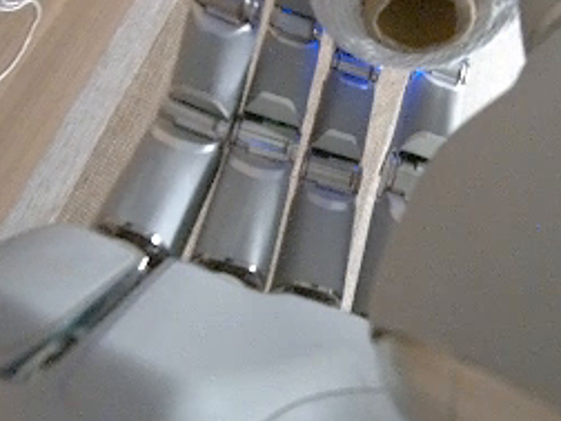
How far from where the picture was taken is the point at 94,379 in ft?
0.199

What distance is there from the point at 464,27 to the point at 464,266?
56mm

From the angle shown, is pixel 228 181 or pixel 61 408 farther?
pixel 228 181

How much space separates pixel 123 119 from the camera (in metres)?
0.574

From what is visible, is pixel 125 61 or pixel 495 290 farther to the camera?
pixel 125 61

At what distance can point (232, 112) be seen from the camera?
4.27 inches

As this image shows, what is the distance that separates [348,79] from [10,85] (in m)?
0.362

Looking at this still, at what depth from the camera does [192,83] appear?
0.105 meters

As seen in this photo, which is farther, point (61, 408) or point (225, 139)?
point (225, 139)

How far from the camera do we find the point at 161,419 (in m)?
0.059

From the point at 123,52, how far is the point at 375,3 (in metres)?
0.550

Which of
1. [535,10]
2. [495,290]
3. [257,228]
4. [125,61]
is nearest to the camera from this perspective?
[495,290]

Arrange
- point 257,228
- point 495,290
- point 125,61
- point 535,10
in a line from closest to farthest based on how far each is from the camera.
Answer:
point 495,290, point 535,10, point 257,228, point 125,61

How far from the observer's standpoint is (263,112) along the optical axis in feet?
0.364

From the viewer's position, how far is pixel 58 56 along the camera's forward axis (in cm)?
46.9

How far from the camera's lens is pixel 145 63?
23.56 inches

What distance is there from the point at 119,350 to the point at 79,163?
522mm

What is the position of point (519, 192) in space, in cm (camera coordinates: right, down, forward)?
(2.9, -0.2, 5.6)

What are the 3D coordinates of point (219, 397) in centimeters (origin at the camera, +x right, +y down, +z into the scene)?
(-0.7, 2.0, 6.2)

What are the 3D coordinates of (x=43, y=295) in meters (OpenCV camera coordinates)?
(-0.030, 0.010, 0.068)

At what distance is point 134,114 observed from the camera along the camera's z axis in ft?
1.904
